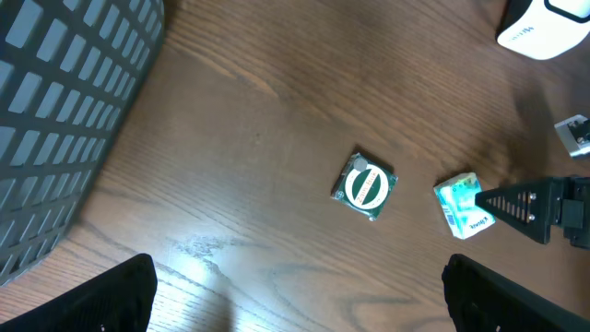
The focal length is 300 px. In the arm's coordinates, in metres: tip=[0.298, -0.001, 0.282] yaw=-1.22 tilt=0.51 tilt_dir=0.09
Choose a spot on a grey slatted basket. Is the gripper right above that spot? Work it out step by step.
Grey slatted basket: at (80, 45)
Going straight down, the gripper lands at: (264, 200)
Gap right in the image ≈ -0.138 m
Gap up in the image ≈ 0.122 m
Image right, in the arm's axes = (cos(yaw), sin(yaw)) = (cos(-1.22), sin(-1.22)) = (0.344, -0.939)
Image up, in the arm's axes = (-sin(yaw), cos(yaw)) = (0.939, 0.344)
Move = gap right × image right + gap up × image up = -0.138 × (0.344, -0.939) + 0.122 × (0.939, 0.344) = (0.067, 0.172) m
New position = tip + move = (0.298, -0.001) + (0.067, 0.172) = (0.365, 0.171) m
Distance to move = √(0.067² + 0.172²) = 0.185 m
Lined up (within 0.02 m)? 0.185 ≥ 0.02, so no
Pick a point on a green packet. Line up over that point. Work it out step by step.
Green packet: at (365, 183)
Going straight down, the gripper lands at: (264, 200)
Gap right in the image ≈ 0.125 m
Gap up in the image ≈ 0.024 m
Image right, in the arm's axes = (cos(yaw), sin(yaw)) = (cos(-1.22), sin(-1.22)) = (0.344, -0.939)
Image up, in the arm's axes = (-sin(yaw), cos(yaw)) = (0.939, 0.344)
Move = gap right × image right + gap up × image up = 0.125 × (0.344, -0.939) + 0.024 × (0.939, 0.344) = (0.066, -0.109) m
New position = tip + move = (0.298, -0.001) + (0.066, -0.109) = (0.364, -0.110) m
Distance to move = √(0.066² + (-0.109)²) = 0.127 m
Already lined up (within 0.02 m)? 0.127 ≥ 0.02, so no
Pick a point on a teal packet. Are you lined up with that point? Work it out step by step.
Teal packet: at (470, 219)
Going straight down, the gripper lands at: (264, 200)
Gap right in the image ≈ 0.267 m
Gap up in the image ≈ -0.021 m
Image right, in the arm's axes = (cos(yaw), sin(yaw)) = (cos(-1.22), sin(-1.22)) = (0.344, -0.939)
Image up, in the arm's axes = (-sin(yaw), cos(yaw)) = (0.939, 0.344)
Move = gap right × image right + gap up × image up = 0.267 × (0.344, -0.939) + (-0.021) × (0.939, 0.344) = (0.072, -0.258) m
New position = tip + move = (0.298, -0.001) + (0.072, -0.258) = (0.370, -0.259) m
Distance to move = √(0.072² + (-0.258)²) = 0.268 m
Lined up (within 0.02 m)? 0.268 ≥ 0.02, so no
